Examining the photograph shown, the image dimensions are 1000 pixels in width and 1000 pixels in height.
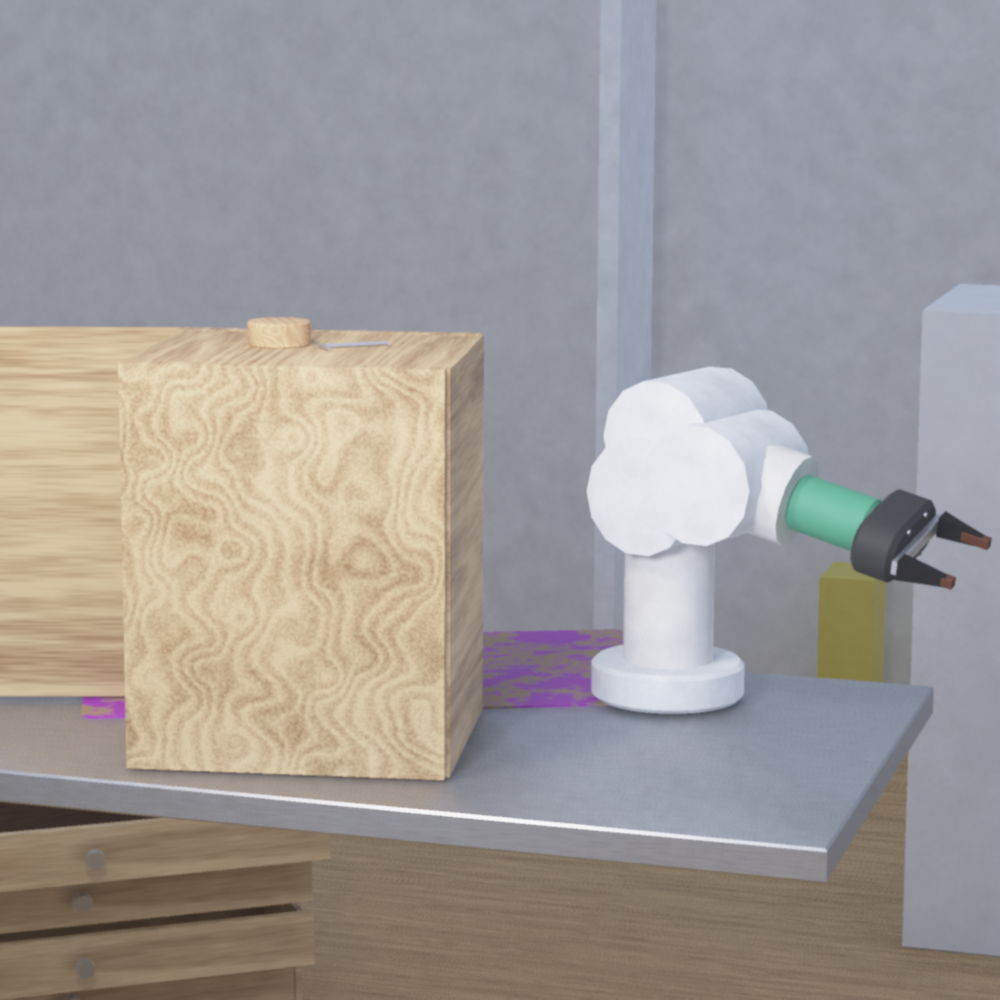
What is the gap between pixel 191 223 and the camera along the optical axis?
20.736ft

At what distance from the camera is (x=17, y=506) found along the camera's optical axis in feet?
8.50

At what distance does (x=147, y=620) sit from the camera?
7.781 ft

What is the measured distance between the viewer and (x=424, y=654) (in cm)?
234.9

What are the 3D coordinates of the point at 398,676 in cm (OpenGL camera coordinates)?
(-8.4, -14.6, -235.5)

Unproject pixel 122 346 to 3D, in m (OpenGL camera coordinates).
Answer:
(-0.340, 0.138, -2.564)

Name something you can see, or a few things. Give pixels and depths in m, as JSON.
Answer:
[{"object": "cylinder", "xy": [279, 332], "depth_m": 2.428}]

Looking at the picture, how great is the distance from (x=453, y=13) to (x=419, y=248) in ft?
1.65

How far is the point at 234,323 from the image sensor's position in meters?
6.31

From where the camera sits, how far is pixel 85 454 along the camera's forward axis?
8.470 ft

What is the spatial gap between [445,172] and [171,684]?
3746mm

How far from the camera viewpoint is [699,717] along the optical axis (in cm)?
257.7

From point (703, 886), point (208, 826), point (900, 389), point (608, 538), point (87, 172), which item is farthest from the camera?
point (87, 172)

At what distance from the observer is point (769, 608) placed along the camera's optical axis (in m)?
5.86

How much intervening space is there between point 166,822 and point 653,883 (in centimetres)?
114.3

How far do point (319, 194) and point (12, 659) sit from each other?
3642 mm

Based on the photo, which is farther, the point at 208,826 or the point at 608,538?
the point at 208,826

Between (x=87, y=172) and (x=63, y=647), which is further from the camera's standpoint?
(x=87, y=172)
